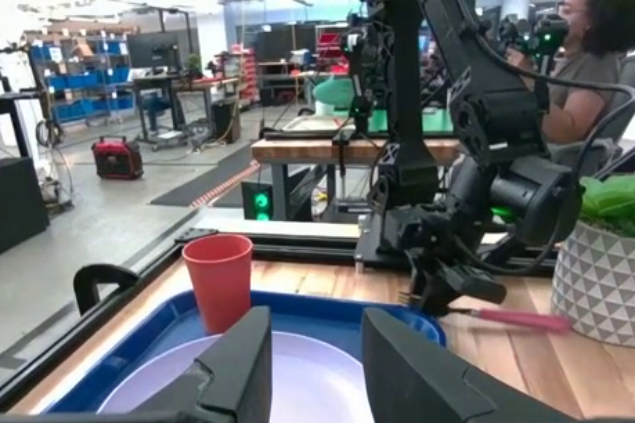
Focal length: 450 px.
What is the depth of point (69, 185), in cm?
409.7
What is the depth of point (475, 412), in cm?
6.1
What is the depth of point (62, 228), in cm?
328.4
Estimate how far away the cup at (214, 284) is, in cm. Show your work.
Actual size ≈ 6.4 cm
Edges: (194, 290), (249, 274)
Size in the image = sqrt((249 - 194)^2 + (290 - 274)^2) = 57 px
Distance = focal length * actual size / size in the image = 450 * 6.4 / 57 = 50.5 cm
